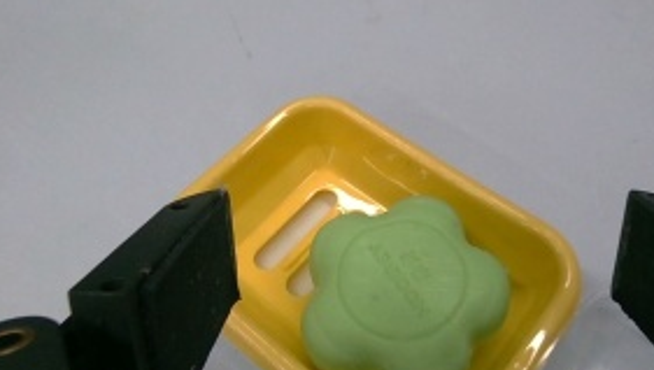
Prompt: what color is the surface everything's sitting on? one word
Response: Gray

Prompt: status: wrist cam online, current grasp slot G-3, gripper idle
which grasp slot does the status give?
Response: Grasp slot G-3

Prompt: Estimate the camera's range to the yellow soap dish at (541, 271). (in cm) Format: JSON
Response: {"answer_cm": 16.3}

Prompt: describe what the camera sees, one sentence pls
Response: A green flower-shaped soap sits in a yellow slotted dish on a plain pale surface, with black gripper fingers at the left and right edges.

